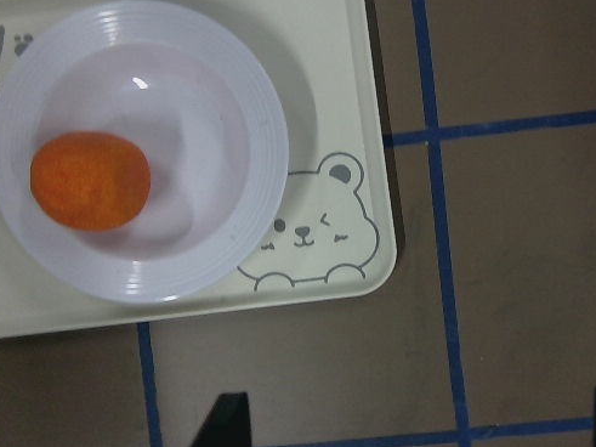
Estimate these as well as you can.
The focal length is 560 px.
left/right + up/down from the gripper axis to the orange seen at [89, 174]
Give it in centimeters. left 20.9, up 5.4
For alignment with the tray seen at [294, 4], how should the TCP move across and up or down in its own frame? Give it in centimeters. left 7.6, up 18.1
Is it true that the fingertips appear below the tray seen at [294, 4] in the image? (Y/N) Y
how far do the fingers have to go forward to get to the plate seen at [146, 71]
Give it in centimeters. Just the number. 28.9
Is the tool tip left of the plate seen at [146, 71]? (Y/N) N
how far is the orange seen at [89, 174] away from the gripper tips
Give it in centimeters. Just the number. 31.4
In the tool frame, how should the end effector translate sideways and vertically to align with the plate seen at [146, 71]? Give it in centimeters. left 19.2, up 13.1
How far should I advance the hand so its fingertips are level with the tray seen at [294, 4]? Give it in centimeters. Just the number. 28.6
